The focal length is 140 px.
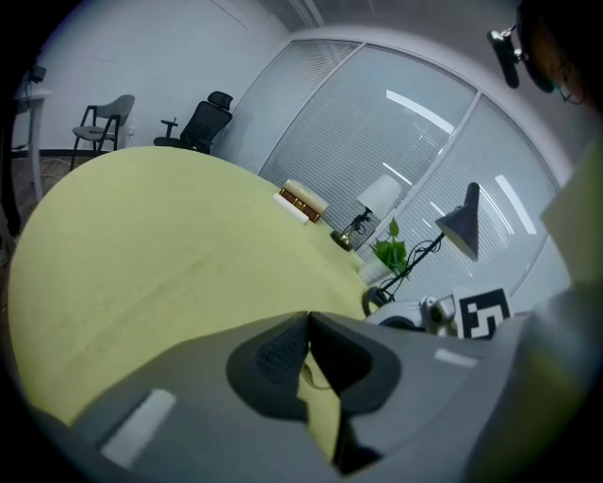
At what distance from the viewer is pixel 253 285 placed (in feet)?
0.628

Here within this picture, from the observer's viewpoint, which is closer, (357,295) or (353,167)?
(357,295)

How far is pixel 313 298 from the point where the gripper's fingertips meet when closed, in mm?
147

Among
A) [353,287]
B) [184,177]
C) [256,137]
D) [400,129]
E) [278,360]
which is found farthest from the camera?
[256,137]

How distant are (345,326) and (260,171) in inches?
55.72

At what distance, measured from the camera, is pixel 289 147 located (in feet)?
3.508

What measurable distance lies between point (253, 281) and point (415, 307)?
8.72 inches

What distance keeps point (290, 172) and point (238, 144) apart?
2.847 feet

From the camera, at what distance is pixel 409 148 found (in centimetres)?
69.1

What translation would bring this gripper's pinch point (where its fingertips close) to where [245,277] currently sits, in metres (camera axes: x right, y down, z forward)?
(-0.093, 0.001, 0.082)

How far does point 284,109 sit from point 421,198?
1383 mm

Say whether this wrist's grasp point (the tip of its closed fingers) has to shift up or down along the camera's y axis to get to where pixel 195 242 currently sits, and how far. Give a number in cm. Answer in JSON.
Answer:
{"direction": "up", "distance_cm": 4.9}

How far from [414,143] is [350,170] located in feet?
1.543

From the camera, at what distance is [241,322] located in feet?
0.458

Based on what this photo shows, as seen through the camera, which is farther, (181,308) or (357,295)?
(357,295)

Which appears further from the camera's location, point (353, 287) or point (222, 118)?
point (222, 118)

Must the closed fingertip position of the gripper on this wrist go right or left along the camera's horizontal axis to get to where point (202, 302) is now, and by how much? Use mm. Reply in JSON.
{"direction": "left", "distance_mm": 119}

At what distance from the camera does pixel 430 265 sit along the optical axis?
2.369 feet

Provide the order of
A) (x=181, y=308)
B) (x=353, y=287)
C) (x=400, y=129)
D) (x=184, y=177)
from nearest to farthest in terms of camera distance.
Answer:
(x=181, y=308), (x=184, y=177), (x=353, y=287), (x=400, y=129)

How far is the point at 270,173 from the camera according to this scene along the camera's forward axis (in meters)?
1.173

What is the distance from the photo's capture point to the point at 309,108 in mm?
951

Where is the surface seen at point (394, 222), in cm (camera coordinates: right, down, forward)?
(31.9, -6.4, 45.5)

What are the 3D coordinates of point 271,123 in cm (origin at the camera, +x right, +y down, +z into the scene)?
(-31.8, -113.6, 113.0)

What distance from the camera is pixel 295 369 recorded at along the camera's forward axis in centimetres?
7.4

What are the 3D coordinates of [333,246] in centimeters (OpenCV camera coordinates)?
(11.4, 2.6, 56.4)

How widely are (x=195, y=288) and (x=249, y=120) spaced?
6.171ft

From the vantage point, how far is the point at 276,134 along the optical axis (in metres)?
1.114
